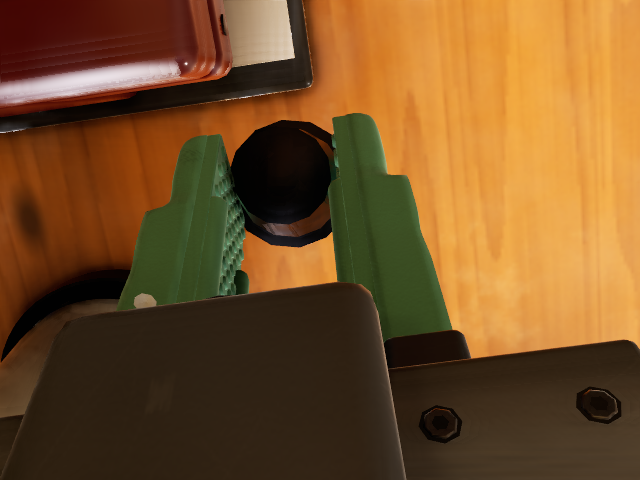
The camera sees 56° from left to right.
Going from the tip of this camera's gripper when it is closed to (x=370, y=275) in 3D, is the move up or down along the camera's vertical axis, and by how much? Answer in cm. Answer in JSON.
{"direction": "down", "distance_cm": 2.4}

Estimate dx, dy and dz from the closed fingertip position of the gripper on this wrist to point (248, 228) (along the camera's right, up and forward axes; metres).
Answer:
(-0.011, -0.015, 0.010)

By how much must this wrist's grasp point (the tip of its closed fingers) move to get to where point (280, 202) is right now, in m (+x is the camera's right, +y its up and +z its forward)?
(0.000, -0.009, -0.015)

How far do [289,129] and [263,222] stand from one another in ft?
0.078

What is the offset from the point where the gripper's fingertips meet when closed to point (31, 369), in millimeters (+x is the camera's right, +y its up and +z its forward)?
(-153, -91, 179)

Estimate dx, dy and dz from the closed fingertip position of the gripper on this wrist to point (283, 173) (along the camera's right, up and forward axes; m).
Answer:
(0.000, -0.003, -0.016)

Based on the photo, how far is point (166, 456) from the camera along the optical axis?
4.5 centimetres

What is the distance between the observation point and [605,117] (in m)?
0.414

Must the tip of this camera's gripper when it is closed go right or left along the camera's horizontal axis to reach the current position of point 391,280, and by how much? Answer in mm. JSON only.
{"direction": "right", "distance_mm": 21}

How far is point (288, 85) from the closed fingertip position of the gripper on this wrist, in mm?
249

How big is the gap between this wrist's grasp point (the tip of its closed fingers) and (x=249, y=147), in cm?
1.6

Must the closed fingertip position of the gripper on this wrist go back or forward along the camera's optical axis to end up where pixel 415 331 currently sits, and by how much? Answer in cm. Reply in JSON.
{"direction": "back", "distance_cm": 6.6}

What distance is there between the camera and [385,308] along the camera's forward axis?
95mm

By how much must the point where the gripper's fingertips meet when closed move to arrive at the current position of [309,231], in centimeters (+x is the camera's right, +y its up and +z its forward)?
(0.6, -1.6, 0.7)

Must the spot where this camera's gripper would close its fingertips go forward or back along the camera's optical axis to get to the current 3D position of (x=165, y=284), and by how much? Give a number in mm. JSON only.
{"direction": "back", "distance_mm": 50}

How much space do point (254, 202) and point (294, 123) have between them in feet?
0.111

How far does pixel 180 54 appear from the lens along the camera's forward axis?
18.2 cm

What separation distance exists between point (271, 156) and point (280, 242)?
3.3 cm

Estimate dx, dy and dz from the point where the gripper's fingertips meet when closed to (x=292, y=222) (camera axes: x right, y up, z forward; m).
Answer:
(0.002, -0.014, -0.012)

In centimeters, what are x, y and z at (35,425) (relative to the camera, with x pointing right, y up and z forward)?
(-2.3, -1.5, 4.9)
